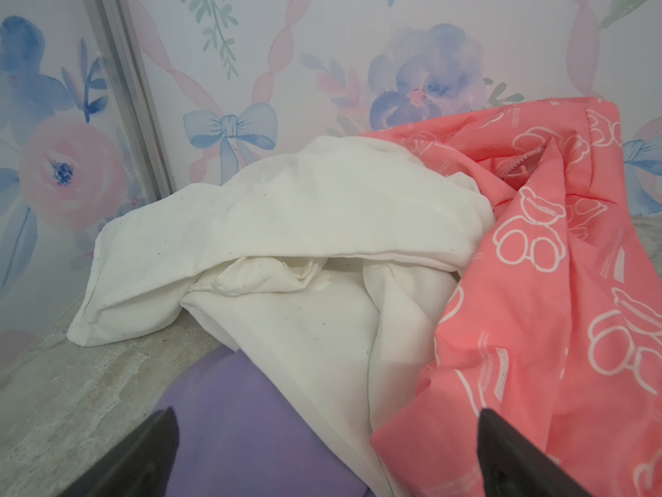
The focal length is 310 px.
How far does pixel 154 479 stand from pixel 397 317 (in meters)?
0.15

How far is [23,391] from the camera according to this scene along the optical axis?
0.726 ft

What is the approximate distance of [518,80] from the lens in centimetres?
40.4

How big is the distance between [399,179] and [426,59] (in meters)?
0.24

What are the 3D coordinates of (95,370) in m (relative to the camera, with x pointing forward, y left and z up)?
(0.235, 0.184, -0.089)

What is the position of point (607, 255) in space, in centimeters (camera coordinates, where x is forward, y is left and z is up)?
(21.0, -18.4, -0.4)

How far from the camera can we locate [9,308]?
291 millimetres

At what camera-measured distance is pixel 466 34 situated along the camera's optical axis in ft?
1.25

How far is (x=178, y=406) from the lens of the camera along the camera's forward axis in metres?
0.18

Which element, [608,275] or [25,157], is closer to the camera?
[608,275]

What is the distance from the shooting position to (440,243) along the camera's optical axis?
21.4 cm

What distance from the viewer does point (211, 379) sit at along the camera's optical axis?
189 millimetres

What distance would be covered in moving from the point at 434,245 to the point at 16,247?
0.39 m

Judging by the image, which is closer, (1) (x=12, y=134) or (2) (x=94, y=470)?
(2) (x=94, y=470)

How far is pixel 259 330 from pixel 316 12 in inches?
14.63

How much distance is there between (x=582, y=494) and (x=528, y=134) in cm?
30.3

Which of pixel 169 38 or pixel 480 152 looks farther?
pixel 169 38

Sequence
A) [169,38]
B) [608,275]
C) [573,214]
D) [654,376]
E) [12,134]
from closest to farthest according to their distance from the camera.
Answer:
[654,376], [608,275], [573,214], [12,134], [169,38]

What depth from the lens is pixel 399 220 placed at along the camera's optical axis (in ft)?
0.73

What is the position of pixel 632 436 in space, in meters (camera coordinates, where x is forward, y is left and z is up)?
(0.136, -0.130, -0.076)

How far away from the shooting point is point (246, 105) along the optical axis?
439mm

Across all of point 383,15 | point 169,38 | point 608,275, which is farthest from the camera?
point 169,38

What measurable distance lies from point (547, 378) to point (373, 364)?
0.300 ft
